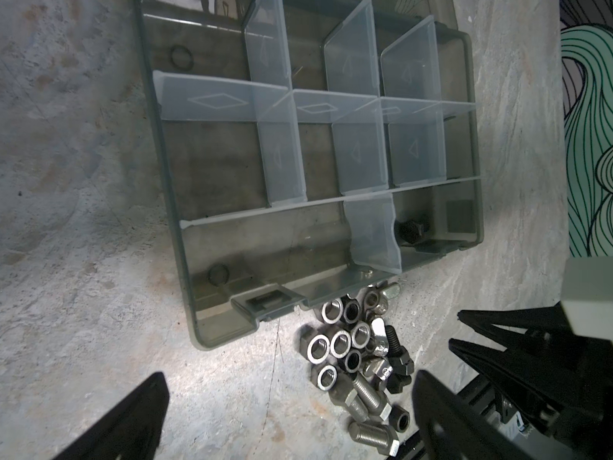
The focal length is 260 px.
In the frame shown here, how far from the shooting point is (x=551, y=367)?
0.591 feet

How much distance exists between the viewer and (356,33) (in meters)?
0.198

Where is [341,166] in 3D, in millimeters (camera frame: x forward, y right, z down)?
(234, 31, -53)

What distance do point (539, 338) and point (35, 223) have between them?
0.349 metres

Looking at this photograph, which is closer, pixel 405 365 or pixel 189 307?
pixel 189 307

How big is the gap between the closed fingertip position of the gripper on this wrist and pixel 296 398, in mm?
155

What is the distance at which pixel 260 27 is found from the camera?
16.9 centimetres

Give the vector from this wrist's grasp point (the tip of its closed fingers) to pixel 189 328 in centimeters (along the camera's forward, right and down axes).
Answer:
(4.0, -5.6, -0.4)

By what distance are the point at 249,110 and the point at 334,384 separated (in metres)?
0.224

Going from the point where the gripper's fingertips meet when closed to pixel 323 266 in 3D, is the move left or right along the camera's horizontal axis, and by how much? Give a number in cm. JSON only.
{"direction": "right", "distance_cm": 2.2}

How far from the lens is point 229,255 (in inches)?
7.45

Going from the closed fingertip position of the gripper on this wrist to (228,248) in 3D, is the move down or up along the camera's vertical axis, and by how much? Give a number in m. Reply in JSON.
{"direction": "up", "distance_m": 0.040}

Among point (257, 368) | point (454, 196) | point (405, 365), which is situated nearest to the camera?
point (257, 368)

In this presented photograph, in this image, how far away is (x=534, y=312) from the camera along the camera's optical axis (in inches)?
8.26

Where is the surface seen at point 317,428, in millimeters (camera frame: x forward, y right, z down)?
(234, 9, 171)

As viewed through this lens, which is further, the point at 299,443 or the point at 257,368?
the point at 299,443

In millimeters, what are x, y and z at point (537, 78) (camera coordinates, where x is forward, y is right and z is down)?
(471, 391, -241)

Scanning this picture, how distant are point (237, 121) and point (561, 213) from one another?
0.656m

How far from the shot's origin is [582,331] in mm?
145

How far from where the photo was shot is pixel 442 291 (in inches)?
13.12

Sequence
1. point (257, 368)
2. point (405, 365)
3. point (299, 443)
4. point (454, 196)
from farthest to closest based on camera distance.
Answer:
point (454, 196) → point (405, 365) → point (299, 443) → point (257, 368)

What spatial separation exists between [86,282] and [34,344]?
0.126 feet

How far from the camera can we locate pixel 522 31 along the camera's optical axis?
44.1 cm

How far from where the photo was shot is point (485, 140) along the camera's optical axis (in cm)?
38.5

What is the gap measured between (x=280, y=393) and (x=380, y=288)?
0.128 m

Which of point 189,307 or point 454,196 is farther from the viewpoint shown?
point 454,196

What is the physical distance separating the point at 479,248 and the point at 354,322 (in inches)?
9.75
